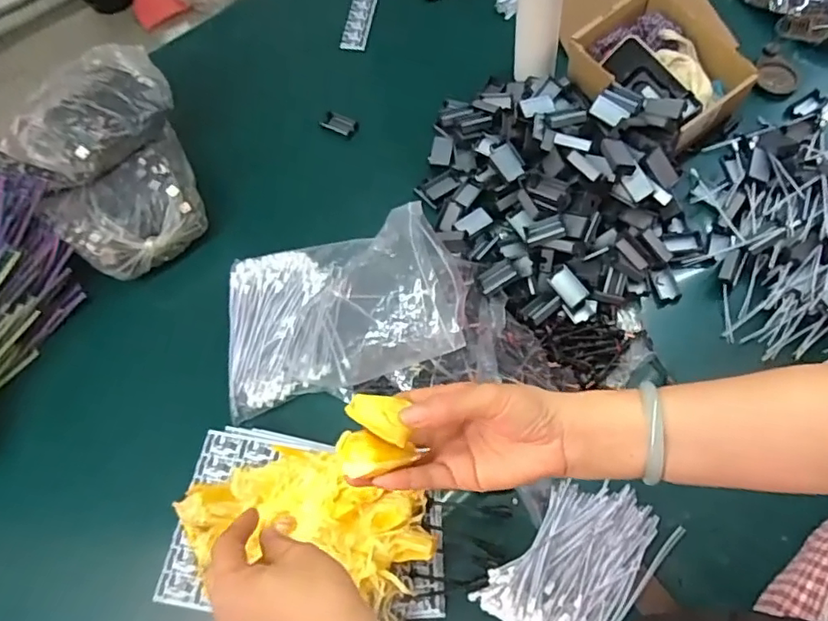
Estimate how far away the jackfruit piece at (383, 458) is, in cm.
37.5
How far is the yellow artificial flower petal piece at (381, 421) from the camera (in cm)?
35.9
